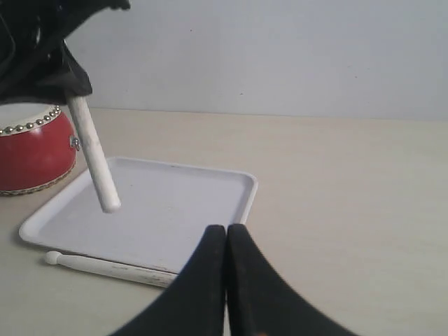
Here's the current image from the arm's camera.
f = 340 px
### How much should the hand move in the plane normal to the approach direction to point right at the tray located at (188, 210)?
4.2 centimeters to the left, 14.8 centimeters down

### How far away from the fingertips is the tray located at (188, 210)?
approximately 32.2 centimeters

